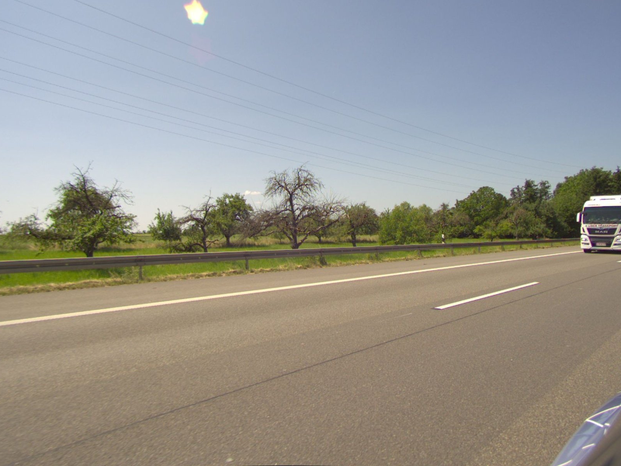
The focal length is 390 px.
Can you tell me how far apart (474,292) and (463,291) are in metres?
0.31

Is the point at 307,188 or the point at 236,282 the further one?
the point at 307,188

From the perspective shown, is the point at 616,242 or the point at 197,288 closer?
the point at 197,288

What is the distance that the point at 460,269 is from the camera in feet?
48.4

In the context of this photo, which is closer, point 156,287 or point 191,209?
point 156,287

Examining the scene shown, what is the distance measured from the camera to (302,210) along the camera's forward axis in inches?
1584

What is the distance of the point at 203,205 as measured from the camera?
107 feet

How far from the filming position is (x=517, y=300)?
8.24m

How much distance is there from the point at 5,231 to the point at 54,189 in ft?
13.4

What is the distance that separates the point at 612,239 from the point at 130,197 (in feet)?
108

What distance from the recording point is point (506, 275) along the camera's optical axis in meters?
13.1

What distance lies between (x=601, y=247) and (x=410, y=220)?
23952 mm

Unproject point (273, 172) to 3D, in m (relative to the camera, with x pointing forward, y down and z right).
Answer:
(38.67, -5.87, -3.75)

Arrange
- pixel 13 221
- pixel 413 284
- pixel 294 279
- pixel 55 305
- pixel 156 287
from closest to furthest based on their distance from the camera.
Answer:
pixel 55 305 < pixel 156 287 < pixel 413 284 < pixel 294 279 < pixel 13 221

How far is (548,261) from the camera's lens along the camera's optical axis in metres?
18.9

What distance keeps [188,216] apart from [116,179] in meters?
6.41

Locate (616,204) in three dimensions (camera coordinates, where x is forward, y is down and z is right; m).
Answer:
(27.29, -1.84, 20.61)

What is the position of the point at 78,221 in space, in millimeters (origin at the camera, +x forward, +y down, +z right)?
(25490, -757, -15917)

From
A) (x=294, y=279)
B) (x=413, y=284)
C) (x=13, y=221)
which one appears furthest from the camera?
(x=13, y=221)

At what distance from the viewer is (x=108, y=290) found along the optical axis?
9.29 m

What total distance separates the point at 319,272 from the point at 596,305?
7.72 meters

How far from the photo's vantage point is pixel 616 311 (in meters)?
7.38

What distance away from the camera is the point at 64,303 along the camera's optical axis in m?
7.60
